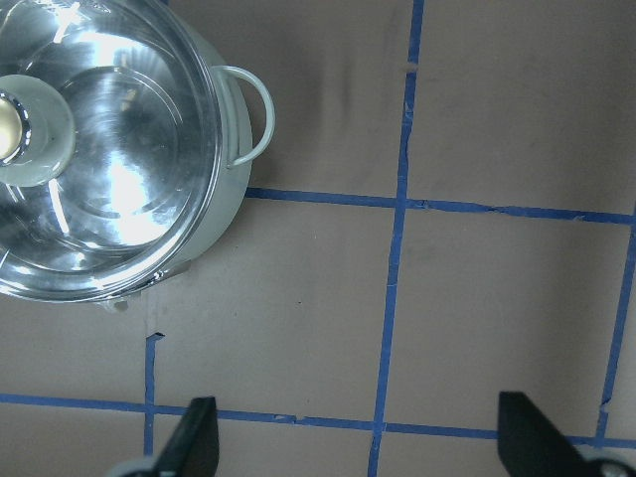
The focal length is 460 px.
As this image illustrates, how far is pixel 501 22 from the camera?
17.02 inches

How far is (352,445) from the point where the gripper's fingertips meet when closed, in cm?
36.9

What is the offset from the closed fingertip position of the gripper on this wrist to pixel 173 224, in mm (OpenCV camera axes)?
(-117, -68, 171)

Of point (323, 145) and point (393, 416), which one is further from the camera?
point (393, 416)

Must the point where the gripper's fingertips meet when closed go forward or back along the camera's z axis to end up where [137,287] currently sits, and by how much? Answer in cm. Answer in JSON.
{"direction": "forward", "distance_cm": 18.5}

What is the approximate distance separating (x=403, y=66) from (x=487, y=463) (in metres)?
0.418

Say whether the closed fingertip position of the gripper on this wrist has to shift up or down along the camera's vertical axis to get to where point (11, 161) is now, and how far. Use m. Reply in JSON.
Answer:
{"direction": "up", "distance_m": 0.103}

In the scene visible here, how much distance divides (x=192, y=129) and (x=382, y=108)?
0.194 m

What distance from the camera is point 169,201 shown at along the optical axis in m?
0.342

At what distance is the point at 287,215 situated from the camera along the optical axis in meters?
0.461

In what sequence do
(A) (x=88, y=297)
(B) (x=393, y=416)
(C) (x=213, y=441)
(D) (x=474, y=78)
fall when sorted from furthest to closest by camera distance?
1. (B) (x=393, y=416)
2. (D) (x=474, y=78)
3. (A) (x=88, y=297)
4. (C) (x=213, y=441)

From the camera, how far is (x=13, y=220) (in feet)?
1.145

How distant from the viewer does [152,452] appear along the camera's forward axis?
1.633 ft

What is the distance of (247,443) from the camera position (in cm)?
49.4

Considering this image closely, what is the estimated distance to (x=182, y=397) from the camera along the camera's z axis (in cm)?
48.9

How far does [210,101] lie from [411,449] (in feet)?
1.313

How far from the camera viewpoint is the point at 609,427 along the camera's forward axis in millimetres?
482

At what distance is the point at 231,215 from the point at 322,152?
113 millimetres

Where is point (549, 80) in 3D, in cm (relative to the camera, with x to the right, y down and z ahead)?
(21.7, -15.0, 43.8)

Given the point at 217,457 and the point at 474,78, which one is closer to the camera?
the point at 217,457

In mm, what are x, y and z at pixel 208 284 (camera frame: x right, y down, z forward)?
(-114, 47, 472)

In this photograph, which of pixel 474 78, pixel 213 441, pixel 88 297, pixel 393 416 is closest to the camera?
pixel 213 441

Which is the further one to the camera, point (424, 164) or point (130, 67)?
point (424, 164)

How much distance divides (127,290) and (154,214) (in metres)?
0.061

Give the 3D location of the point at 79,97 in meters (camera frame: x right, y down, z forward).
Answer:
(-0.183, -0.107, 0.350)

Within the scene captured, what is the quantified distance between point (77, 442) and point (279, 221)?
32.8 centimetres

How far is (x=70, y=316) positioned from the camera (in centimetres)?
48.0
